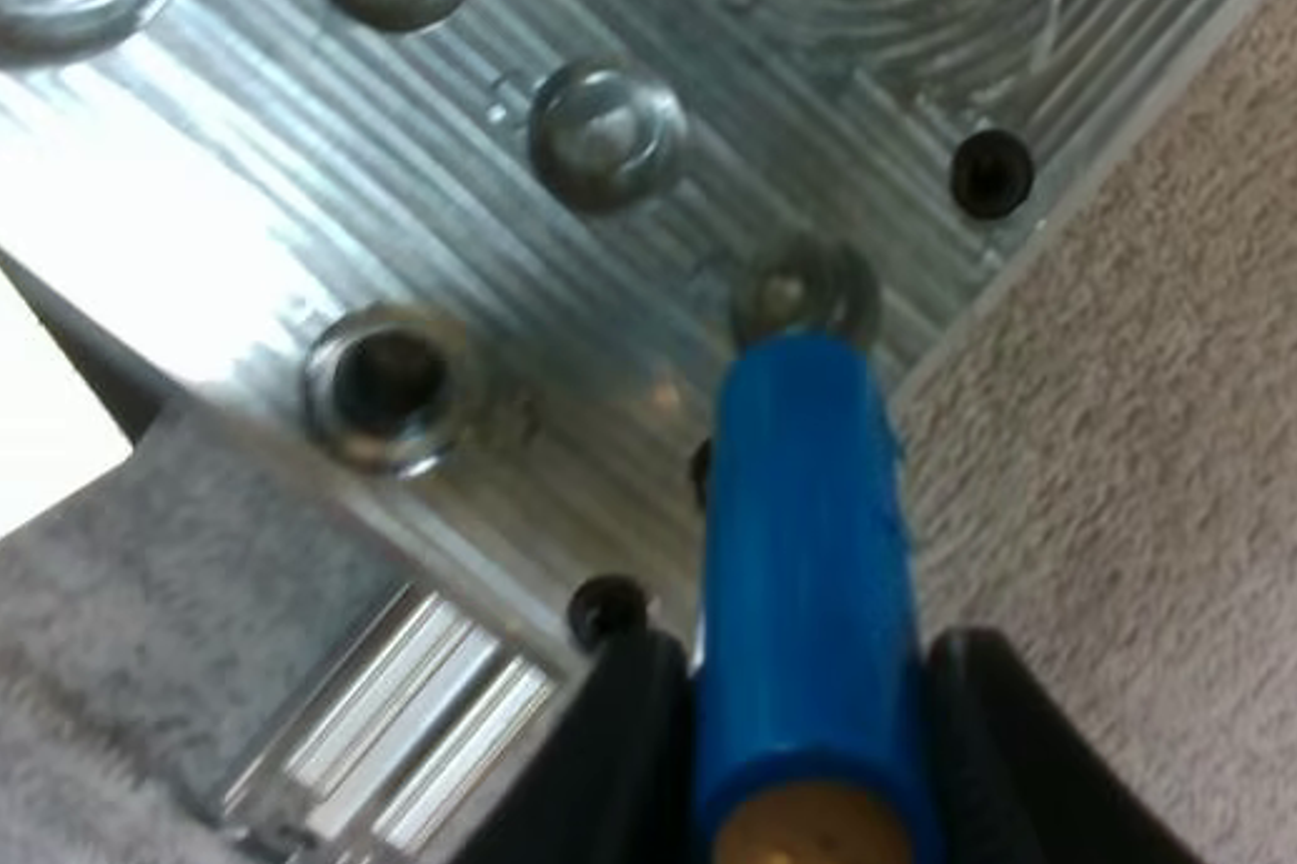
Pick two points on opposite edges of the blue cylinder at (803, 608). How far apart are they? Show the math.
Physical size ≈ 1.4 cm
Edges: (704, 608), (912, 608)
Size in the image = 912 - 704 = 208 px
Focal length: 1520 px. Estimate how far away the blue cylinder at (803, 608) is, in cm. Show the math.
Depth = focal length × physical size / size in the image = 1520 × 1.4 / 208 = 10.2 cm
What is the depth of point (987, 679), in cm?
9.1
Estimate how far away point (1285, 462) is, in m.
0.256
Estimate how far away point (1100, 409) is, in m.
0.249
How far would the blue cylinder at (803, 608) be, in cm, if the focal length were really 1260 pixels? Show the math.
Depth = focal length × physical size / size in the image = 1260 × 1.4 / 208 = 8.5 cm
